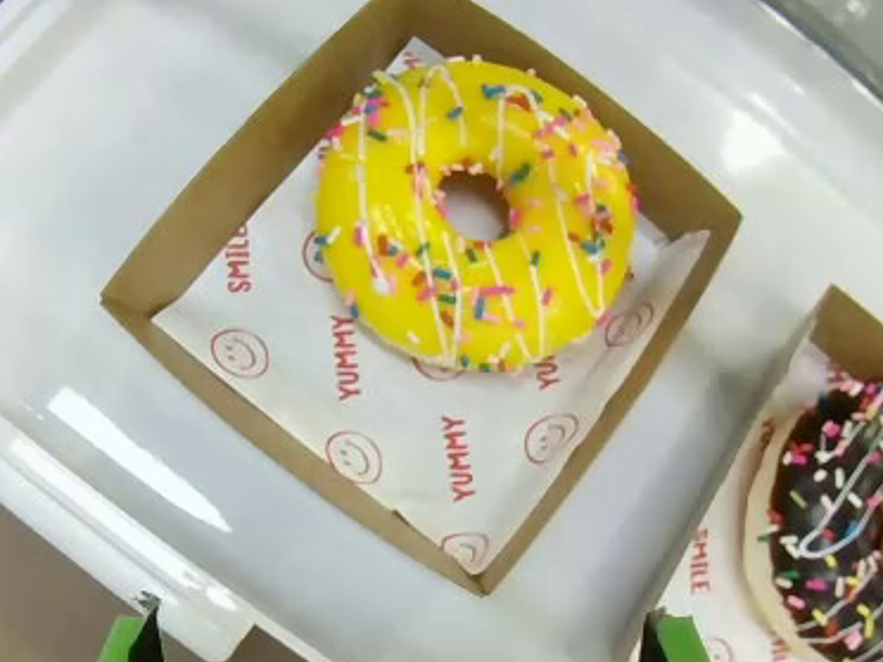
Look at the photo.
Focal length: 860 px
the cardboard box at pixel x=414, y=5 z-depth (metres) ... 0.250
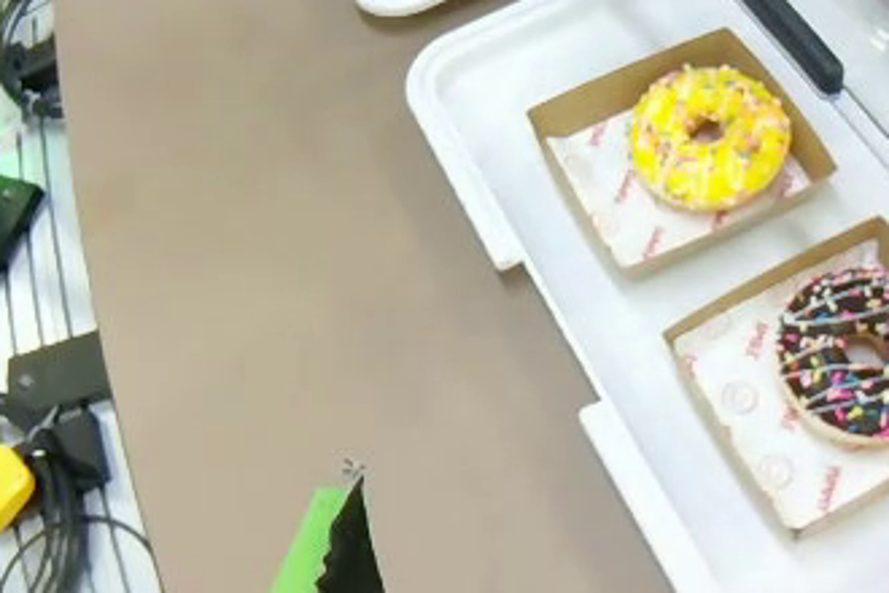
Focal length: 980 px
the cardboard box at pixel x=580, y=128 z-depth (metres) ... 0.604
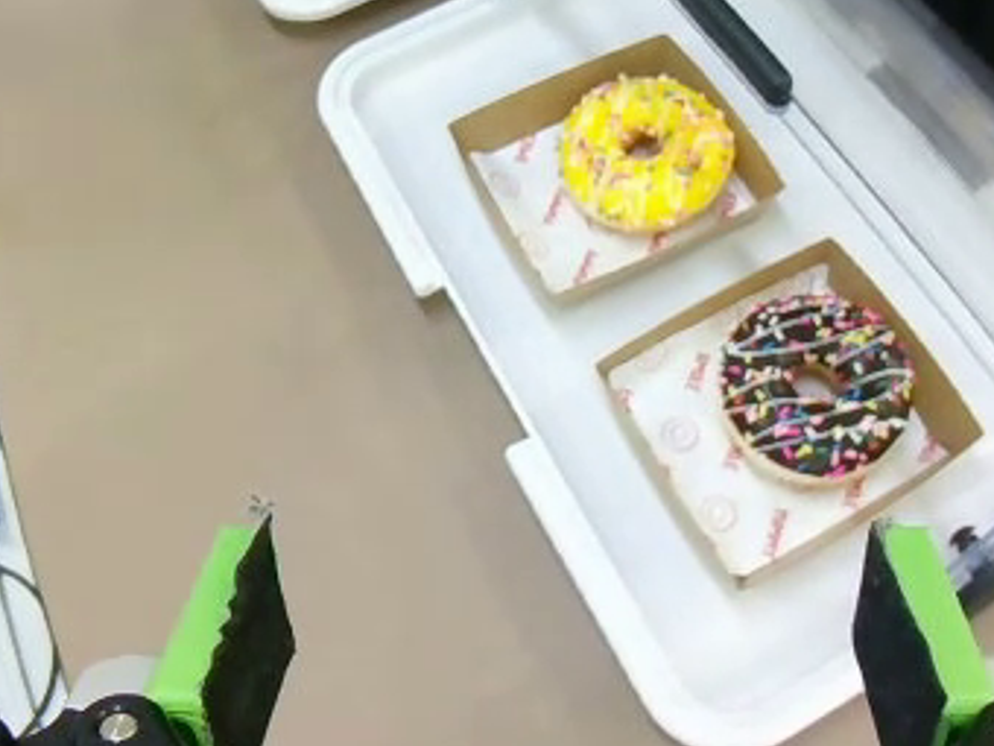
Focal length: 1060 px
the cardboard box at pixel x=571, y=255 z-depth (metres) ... 0.566
